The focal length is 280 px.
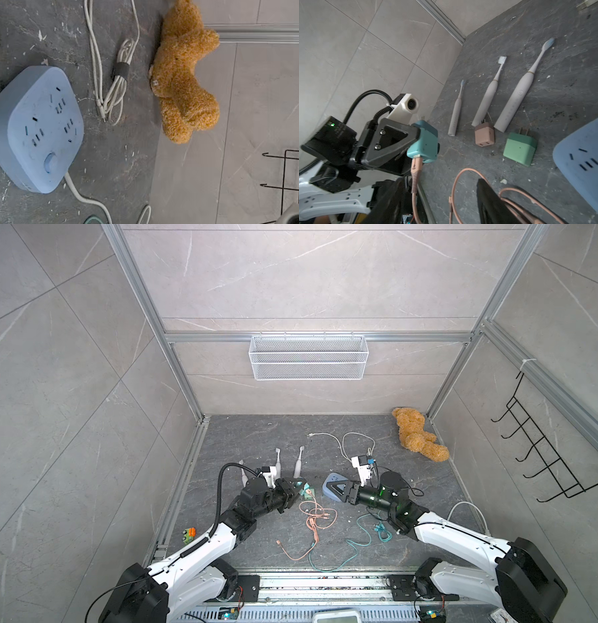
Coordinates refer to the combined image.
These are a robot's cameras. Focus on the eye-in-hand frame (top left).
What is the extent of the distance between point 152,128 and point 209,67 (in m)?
0.278

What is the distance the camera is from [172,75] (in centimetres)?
60.8

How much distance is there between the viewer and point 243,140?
75.3 centimetres

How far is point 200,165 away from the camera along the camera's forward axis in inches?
30.08

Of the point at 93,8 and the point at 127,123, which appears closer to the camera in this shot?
the point at 93,8

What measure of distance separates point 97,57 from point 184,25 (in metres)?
0.318

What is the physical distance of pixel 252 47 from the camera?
2.722 ft

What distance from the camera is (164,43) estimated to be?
64.7cm

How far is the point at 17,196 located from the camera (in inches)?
10.50

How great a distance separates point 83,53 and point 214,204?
0.529 m

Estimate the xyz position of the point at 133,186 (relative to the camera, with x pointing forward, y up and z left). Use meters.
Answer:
(0.588, -0.152, 0.034)

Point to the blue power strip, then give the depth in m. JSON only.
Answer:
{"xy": [33, 130], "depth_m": 0.242}

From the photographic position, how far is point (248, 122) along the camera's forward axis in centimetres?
76.5

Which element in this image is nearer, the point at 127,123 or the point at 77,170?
the point at 77,170

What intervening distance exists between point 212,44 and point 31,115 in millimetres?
430

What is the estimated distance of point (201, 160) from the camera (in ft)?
2.519

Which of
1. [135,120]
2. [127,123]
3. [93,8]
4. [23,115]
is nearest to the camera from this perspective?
[23,115]

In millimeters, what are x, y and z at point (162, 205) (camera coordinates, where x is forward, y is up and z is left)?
(756, -247, -37)
